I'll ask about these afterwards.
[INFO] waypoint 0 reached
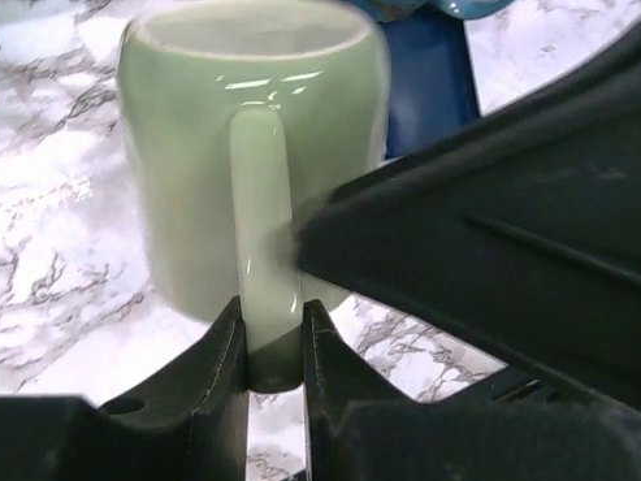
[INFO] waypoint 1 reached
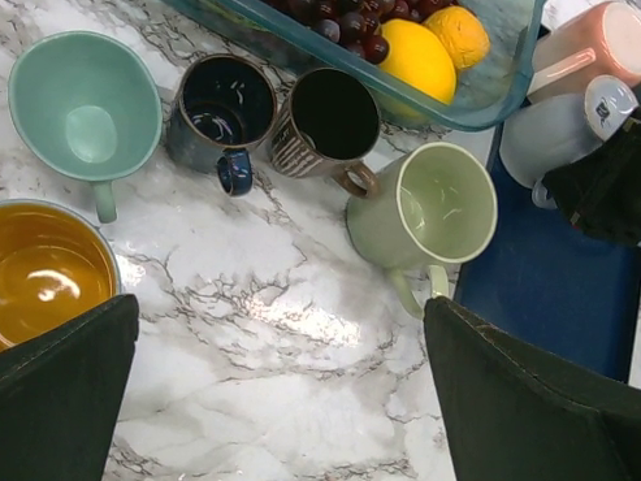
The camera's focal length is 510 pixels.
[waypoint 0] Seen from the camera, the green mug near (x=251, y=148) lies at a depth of 12 cm.
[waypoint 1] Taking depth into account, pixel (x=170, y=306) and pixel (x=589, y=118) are 37 cm apart.
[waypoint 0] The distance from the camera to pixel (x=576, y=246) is 9 cm.
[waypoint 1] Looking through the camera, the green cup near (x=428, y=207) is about 44 cm away.
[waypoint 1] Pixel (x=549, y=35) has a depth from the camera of 52 cm.
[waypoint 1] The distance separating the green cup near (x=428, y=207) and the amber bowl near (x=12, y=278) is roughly 32 cm.
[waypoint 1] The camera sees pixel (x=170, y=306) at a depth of 36 cm.
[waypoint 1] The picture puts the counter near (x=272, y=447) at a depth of 38 cm.
